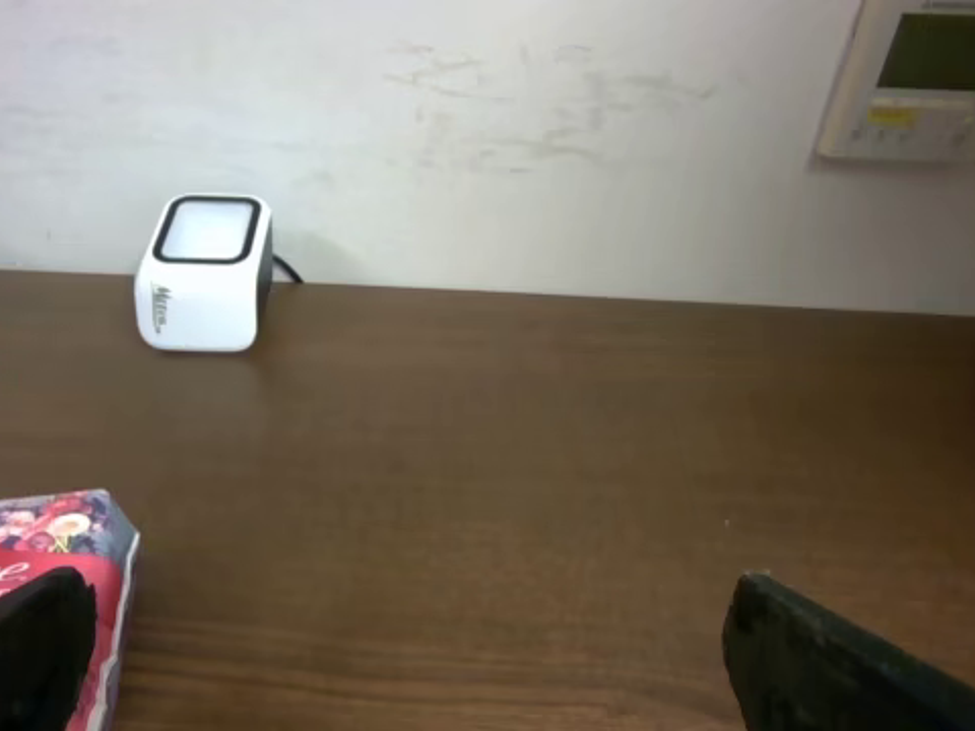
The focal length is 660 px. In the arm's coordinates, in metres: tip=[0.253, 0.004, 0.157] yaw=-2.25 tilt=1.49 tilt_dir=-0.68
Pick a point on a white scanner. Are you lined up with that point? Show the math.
White scanner: at (202, 283)
Where the gripper would land if lowered vertically: below the image
Error right in the image: about -0.149 m
Error up in the image: about 0.381 m
Image right, in the arm's axes = (cos(yaw), sin(yaw)) = (cos(-2.25), sin(-2.25)) = (-0.628, -0.778)
Image up, in the arm's axes = (-sin(yaw), cos(yaw)) = (0.778, -0.628)
Move = error right * image right + error up * image up = -0.149 * (-0.628, -0.778) + 0.381 * (0.778, -0.628) = (0.390, -0.123) m
New position = tip + move = (0.253, 0.004) + (0.390, -0.123) = (0.643, -0.119) m
Distance to move = sqrt(0.390^2 + (-0.123)^2) = 0.409 m
Lined up (within 0.02 m)? 0.409 >= 0.02, so no
